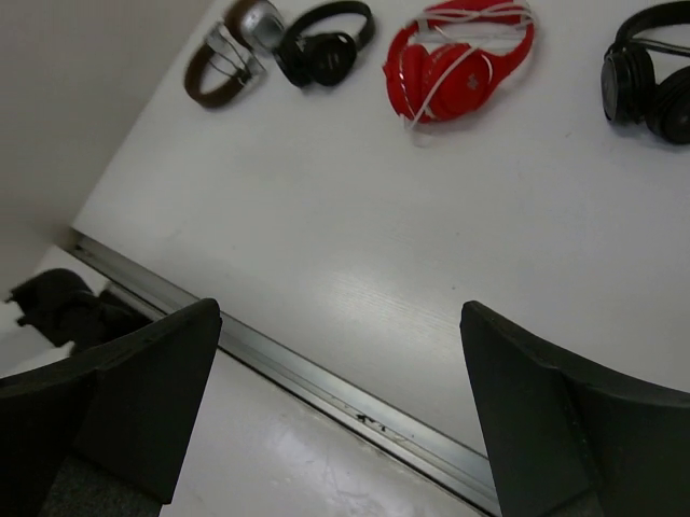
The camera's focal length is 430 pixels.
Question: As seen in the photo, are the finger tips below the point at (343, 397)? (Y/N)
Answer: N

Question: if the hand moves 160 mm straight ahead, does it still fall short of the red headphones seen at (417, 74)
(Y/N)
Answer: Y

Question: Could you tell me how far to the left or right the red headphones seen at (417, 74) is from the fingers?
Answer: Right: 75 mm

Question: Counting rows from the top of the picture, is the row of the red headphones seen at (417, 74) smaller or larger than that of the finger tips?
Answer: Smaller

